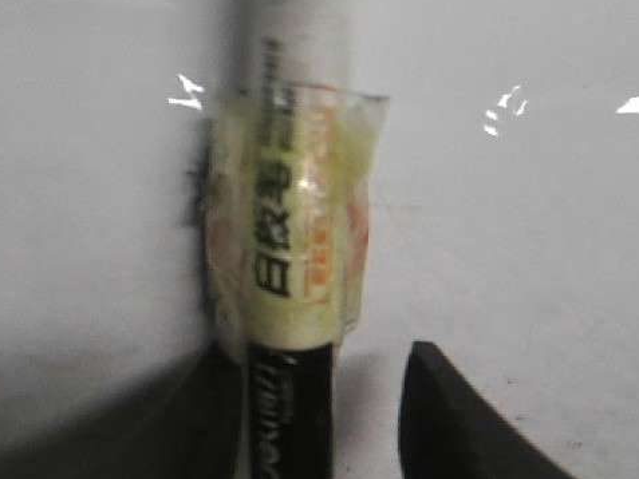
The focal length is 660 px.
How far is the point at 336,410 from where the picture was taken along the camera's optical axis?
5.54 inches

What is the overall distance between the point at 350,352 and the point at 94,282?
0.052 meters

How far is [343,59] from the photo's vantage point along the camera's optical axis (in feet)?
0.387

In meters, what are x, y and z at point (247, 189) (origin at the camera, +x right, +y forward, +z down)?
(-0.011, 0.097, -0.007)

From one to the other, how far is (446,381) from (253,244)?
0.115ft

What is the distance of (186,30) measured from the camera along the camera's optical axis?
11.0 centimetres

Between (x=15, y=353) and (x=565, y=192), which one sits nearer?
(x=15, y=353)

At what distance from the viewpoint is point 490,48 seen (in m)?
0.126

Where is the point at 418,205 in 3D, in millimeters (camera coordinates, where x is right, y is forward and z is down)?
(20, 131, -7)

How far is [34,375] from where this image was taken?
121 mm

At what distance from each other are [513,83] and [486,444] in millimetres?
75

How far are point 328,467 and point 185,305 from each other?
39 mm

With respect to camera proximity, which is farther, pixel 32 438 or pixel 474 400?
pixel 32 438

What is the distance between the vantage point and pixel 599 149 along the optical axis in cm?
13.9

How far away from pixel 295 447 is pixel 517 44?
0.085 metres

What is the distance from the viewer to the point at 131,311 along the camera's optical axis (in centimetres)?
12.2

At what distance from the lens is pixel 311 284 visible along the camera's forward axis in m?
0.099

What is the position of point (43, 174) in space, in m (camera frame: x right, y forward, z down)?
(-0.046, 0.111, -0.011)

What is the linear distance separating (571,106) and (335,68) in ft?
0.206

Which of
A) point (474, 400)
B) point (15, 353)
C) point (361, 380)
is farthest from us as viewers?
point (361, 380)

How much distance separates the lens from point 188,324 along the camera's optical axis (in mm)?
126

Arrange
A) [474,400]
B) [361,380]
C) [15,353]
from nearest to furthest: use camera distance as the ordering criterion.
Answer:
[474,400] < [15,353] < [361,380]

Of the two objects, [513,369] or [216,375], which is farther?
[513,369]
